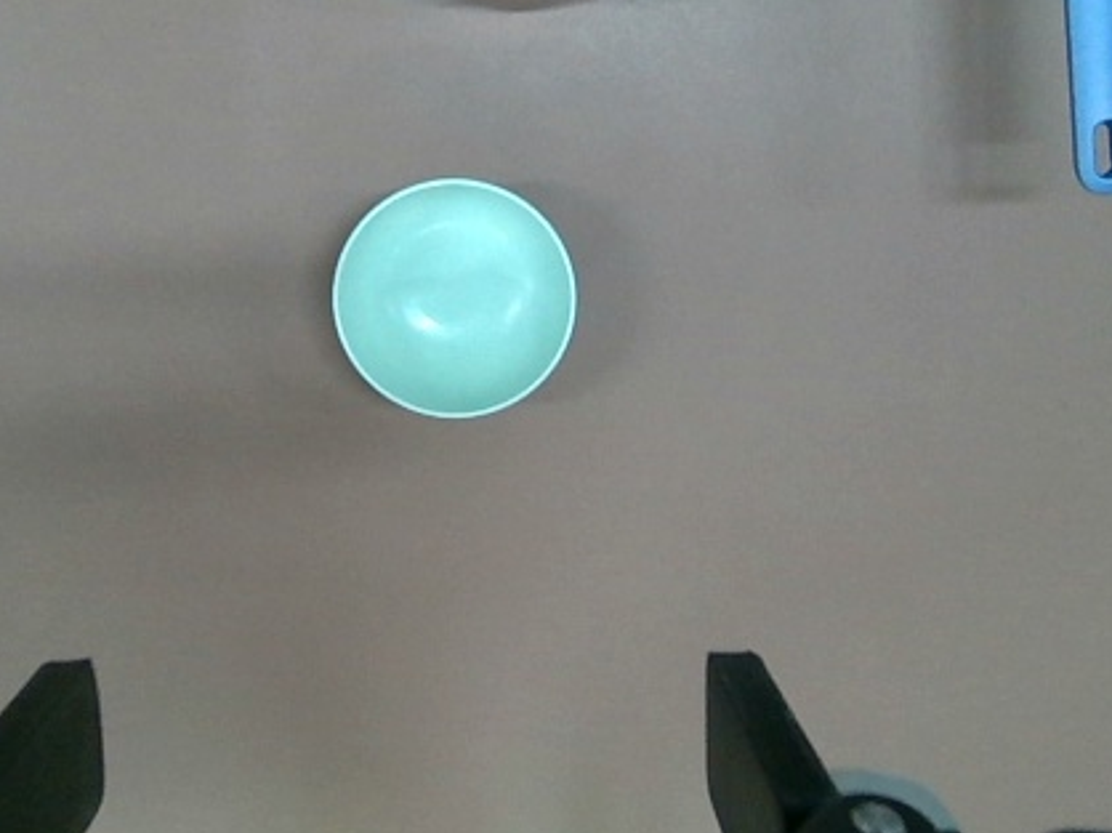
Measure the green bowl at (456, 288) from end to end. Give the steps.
True size ≈ 13.9 cm
Edges: (333, 298), (575, 298)
Size in the image = 575 - 333 = 242 px
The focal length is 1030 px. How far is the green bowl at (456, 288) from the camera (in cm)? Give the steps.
Distance = focal length * true size / size in the image = 1030 * 13.9 / 242 = 59.2 cm
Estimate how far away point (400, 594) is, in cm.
65.7
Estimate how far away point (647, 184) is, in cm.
60.6
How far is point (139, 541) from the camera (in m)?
0.656
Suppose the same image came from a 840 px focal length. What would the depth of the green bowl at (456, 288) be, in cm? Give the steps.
Distance = focal length * true size / size in the image = 840 * 13.9 / 242 = 48.2 cm
